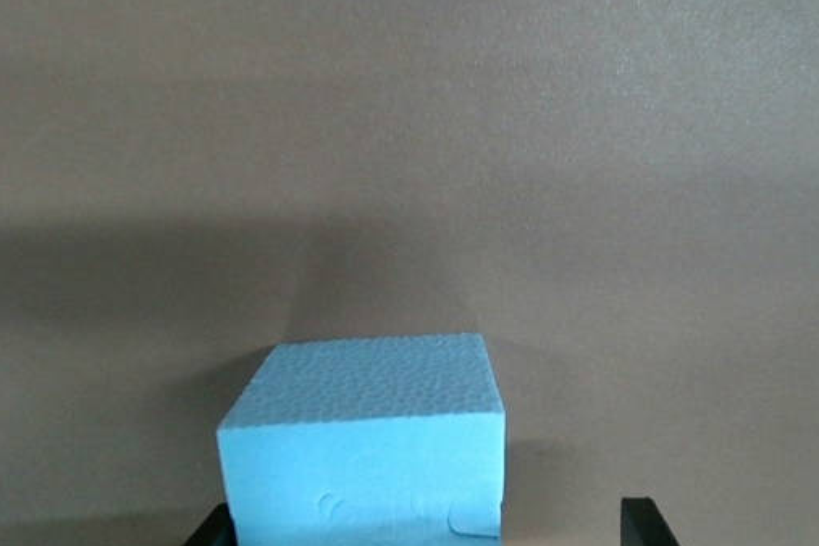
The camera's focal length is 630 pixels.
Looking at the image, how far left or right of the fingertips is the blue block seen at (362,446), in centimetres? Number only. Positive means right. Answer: -1.3
